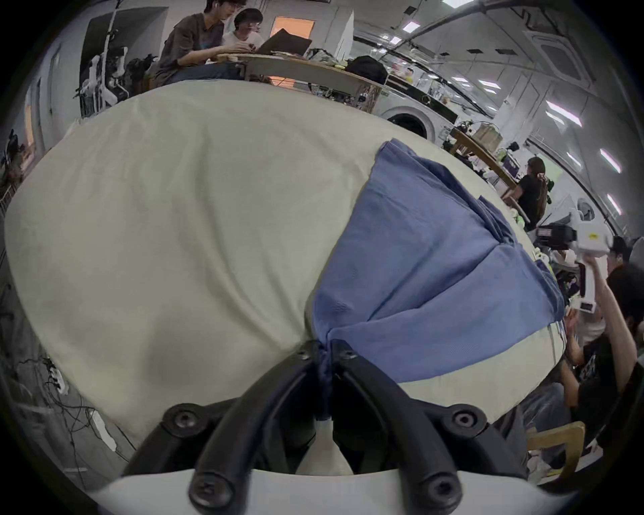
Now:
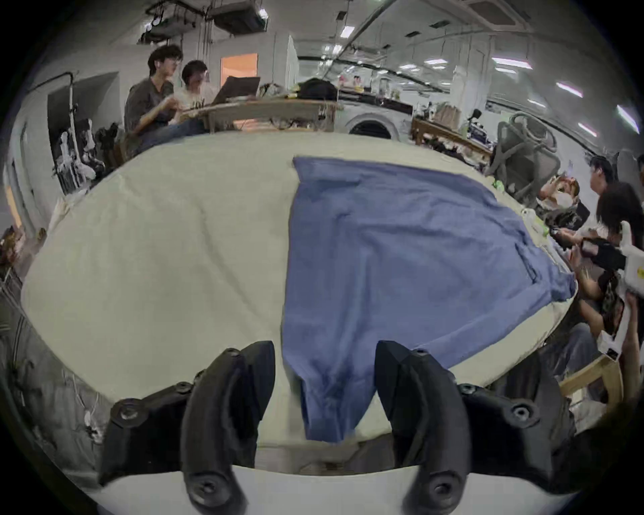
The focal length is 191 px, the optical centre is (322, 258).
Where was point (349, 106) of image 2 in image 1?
[394, 94]
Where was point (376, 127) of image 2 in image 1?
[414, 124]
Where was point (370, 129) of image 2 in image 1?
[407, 123]
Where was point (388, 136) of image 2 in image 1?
[424, 136]
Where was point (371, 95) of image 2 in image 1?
[420, 90]
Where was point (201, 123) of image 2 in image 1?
[238, 71]
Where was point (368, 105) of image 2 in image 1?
[414, 100]
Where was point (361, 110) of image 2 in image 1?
[405, 102]
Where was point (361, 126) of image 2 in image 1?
[400, 117]
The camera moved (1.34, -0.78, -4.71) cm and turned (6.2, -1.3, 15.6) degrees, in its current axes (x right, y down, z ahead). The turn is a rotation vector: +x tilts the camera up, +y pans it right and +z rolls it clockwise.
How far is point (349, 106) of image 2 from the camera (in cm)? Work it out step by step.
Same point in image 1: (394, 94)
Lens distortion: too large to triangulate
Depth by eye ≈ 101.4 cm
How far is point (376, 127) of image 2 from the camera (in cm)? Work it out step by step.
Same point in image 1: (414, 124)
Lens distortion: too large to triangulate
Depth by eye ≈ 116.1 cm
